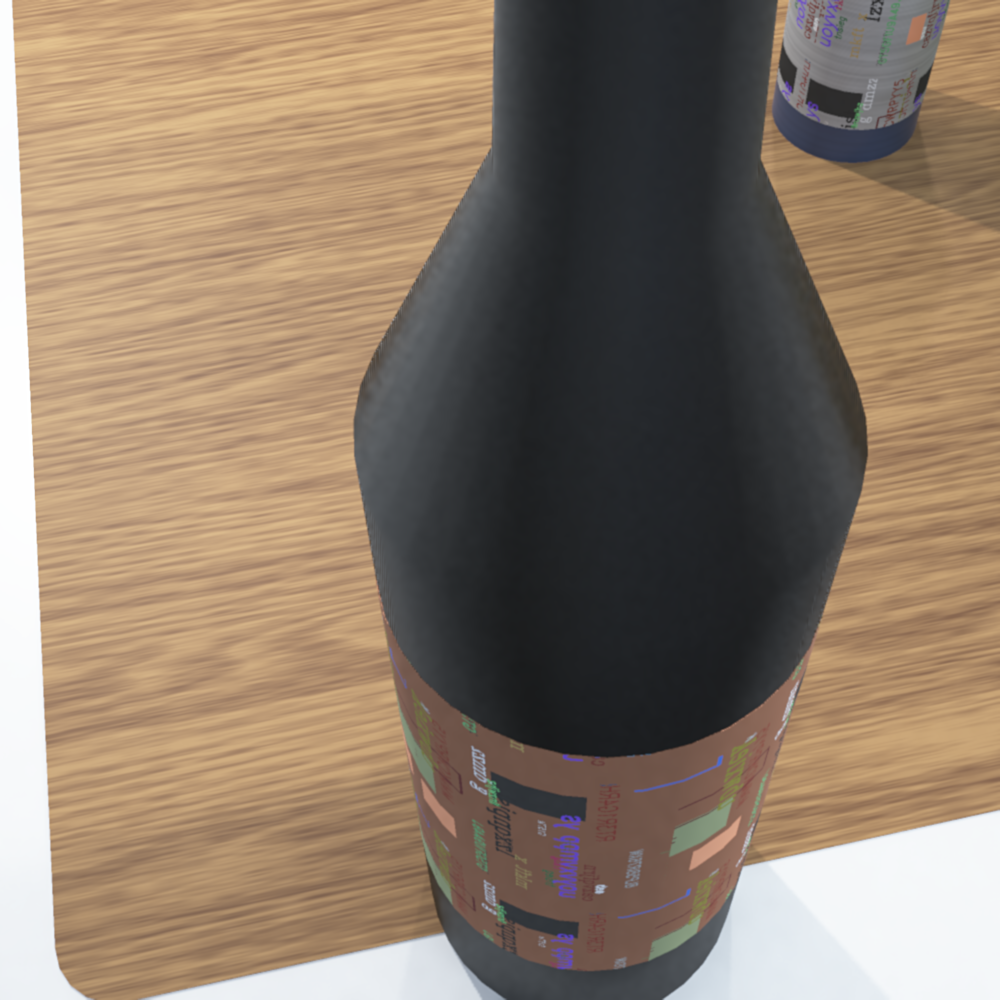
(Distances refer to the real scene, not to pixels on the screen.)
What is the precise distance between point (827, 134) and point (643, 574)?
0.352 meters

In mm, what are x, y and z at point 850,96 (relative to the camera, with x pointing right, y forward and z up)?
(116, 489, 133)

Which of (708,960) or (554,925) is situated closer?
(554,925)

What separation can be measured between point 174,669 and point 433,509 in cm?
22.8

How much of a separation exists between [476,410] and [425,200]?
333mm

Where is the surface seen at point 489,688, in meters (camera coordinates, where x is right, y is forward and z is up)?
(-0.002, 0.220, -0.028)

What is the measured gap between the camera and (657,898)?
28.7 cm

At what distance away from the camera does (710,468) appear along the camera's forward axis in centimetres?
18.6

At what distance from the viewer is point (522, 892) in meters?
0.287

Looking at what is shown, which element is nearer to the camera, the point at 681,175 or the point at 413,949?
the point at 681,175

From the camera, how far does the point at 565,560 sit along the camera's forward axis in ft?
0.631

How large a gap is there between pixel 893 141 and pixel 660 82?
388mm

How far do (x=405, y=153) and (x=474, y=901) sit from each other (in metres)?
0.296

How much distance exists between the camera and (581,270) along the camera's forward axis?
0.171 metres

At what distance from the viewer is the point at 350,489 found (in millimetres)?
441

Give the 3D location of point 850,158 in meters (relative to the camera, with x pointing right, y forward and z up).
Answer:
(0.121, 0.511, 0.118)

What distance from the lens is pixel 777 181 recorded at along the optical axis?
0.509m

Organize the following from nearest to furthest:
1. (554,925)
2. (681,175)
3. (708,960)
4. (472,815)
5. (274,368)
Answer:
(681,175), (472,815), (554,925), (708,960), (274,368)

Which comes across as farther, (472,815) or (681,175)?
(472,815)

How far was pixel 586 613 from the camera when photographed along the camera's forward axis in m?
0.196

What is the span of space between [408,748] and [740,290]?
0.452 feet

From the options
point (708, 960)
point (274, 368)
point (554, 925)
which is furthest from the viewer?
point (274, 368)

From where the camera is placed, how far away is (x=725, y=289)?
175 mm
